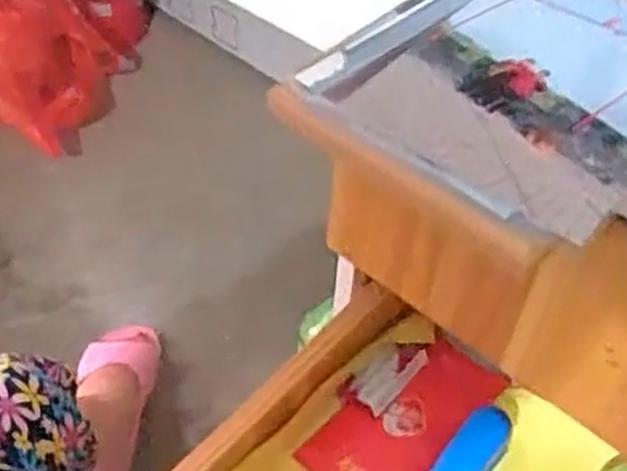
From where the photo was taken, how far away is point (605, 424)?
0.499m

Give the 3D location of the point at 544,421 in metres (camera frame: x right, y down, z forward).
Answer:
(0.178, 0.144, 0.644)

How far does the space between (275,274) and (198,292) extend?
119 millimetres

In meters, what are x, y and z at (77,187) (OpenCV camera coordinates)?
(-0.420, -0.085, 1.467)

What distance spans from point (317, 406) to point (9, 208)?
974mm

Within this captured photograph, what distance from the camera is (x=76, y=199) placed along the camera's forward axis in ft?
4.752

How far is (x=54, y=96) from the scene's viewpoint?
4.691 ft

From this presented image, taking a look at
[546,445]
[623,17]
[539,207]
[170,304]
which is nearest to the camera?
[539,207]

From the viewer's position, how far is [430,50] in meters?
0.422

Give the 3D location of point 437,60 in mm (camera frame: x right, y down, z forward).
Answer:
(63, -89, 416)

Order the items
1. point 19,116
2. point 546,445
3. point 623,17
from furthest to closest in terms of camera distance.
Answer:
point 19,116 > point 546,445 > point 623,17

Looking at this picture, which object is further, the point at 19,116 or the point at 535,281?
the point at 19,116

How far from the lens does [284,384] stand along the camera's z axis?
0.566m

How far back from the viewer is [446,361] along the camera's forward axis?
0.668 m

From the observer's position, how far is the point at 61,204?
1.440m

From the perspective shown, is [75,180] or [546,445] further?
[75,180]

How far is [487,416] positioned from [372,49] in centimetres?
30.0

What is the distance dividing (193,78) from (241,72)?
95mm

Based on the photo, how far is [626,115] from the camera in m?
0.394

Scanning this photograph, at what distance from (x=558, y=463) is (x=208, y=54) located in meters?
1.225

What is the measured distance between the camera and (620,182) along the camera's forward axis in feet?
1.202

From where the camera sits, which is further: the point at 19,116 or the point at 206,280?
the point at 19,116

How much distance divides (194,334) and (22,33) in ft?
1.948
